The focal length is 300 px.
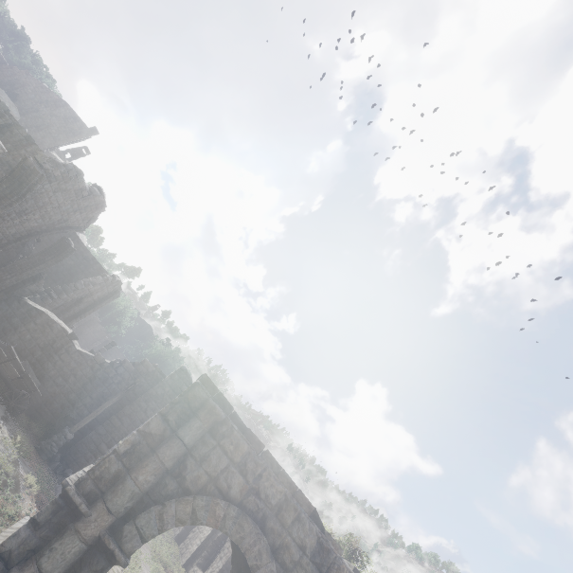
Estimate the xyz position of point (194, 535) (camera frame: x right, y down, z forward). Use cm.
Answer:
(-801, 2163, 2665)

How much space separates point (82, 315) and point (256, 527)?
24737 millimetres

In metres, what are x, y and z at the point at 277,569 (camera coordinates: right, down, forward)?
(-0.23, 7.19, 7.77)

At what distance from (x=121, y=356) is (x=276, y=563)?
42389 millimetres

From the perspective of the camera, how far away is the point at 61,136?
50.6 metres

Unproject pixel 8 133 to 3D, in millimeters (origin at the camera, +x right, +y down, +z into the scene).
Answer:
(-17252, -9517, 18932)

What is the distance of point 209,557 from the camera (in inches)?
923

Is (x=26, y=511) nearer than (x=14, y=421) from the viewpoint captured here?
Yes

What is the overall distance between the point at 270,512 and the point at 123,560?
3448 millimetres

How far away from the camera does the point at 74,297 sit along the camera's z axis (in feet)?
74.4

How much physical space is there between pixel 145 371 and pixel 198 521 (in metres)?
12.1

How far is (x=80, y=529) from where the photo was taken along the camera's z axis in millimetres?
6612

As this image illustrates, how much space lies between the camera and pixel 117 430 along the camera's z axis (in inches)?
645

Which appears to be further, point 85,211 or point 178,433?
point 85,211

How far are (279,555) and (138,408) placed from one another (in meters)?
12.2

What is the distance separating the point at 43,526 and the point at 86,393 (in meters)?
11.3

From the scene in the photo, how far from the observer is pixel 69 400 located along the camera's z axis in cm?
1614

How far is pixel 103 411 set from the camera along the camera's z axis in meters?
16.6

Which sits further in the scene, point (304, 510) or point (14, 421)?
point (14, 421)

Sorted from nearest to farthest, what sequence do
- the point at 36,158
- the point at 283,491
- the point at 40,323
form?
the point at 283,491 < the point at 36,158 < the point at 40,323

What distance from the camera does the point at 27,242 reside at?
1762cm

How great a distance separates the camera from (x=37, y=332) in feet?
53.9

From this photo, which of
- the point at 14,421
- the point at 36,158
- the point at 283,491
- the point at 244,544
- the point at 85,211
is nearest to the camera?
the point at 244,544
